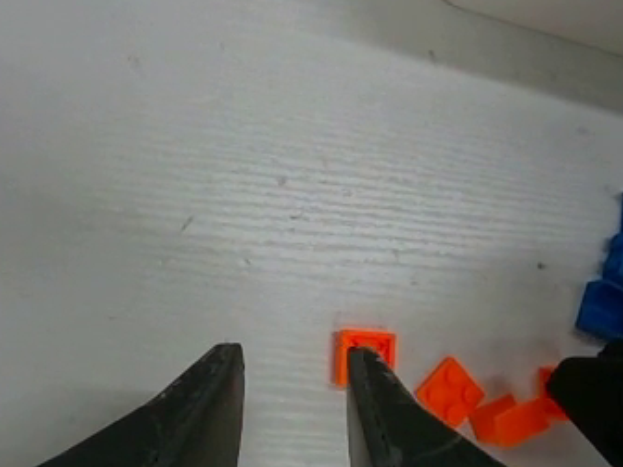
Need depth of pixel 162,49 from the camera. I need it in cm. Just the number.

20.0

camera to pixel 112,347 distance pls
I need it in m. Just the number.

0.184

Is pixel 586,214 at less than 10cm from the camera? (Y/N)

N

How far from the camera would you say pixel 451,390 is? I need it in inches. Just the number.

8.2

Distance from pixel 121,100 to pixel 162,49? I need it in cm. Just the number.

1.9

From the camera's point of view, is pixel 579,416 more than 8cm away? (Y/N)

Y

